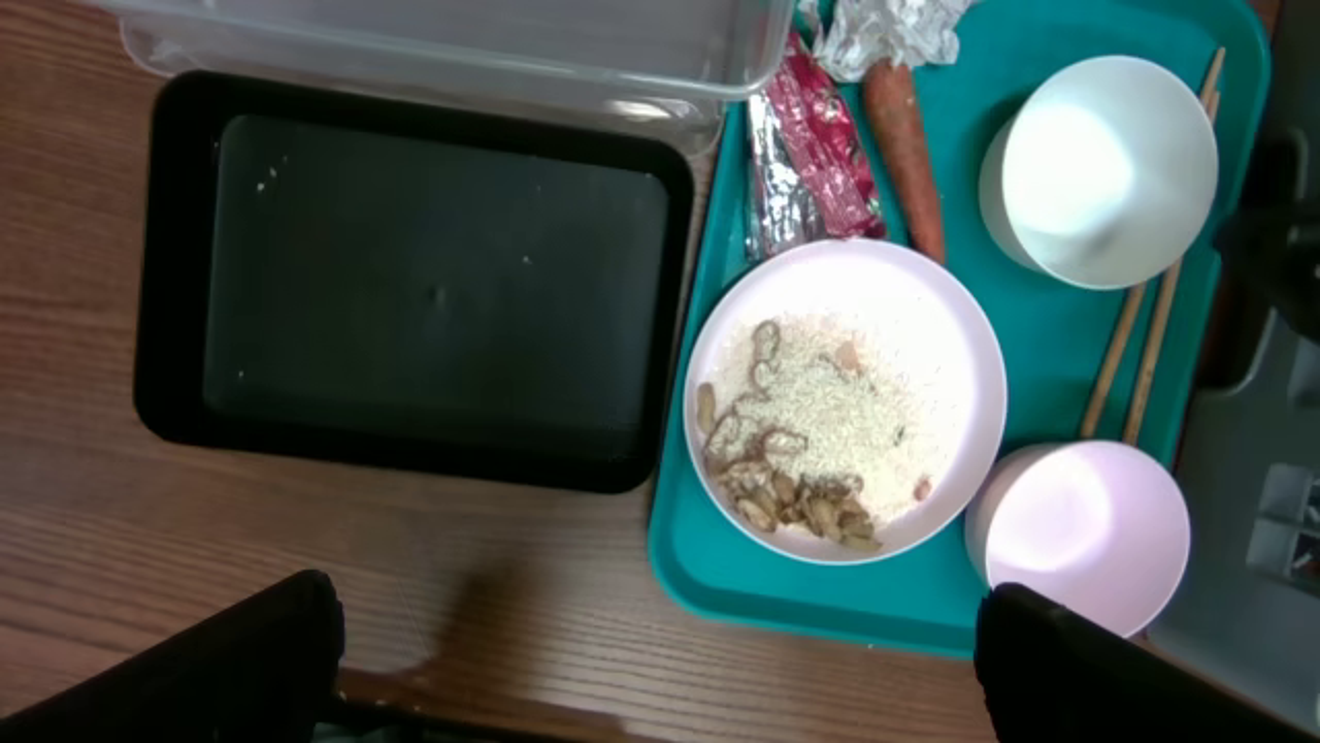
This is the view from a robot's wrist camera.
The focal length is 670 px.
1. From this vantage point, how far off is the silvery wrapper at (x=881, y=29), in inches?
13.7 inches
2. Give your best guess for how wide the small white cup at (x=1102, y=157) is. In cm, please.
12.2 centimetres
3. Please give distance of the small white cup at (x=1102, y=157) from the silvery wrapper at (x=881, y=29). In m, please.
0.152 metres
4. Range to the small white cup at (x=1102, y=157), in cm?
38.0 centimetres
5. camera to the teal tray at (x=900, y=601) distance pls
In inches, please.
16.4 inches
